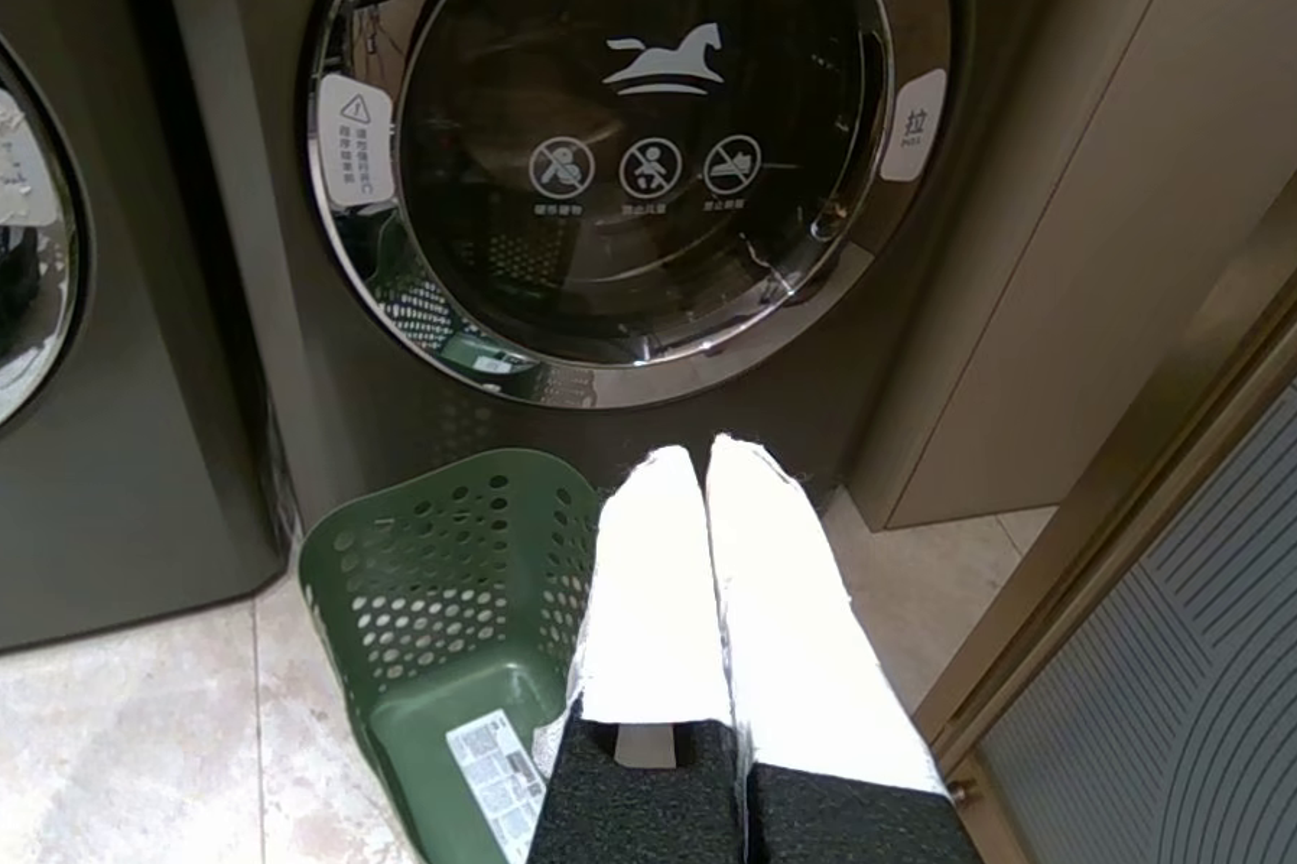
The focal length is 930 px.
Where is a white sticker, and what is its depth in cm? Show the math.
Position in the image: (354, 106)
Edges: (352, 80), (357, 206)
Size in pixels = √((357 − 352)² + (206 − 80)²) = 126 px
Actual size ≈ 9.2 cm
Depth = focal length × actual size ÷ size in pixels = 930 × 9.2 ÷ 126 = 67.9 cm
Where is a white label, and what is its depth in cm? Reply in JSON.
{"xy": [2, 171], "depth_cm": 65.3}
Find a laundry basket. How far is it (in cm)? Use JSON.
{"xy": [444, 564], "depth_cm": 93.9}
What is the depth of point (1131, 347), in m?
1.017
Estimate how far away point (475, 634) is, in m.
1.035
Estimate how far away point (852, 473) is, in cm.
120.7
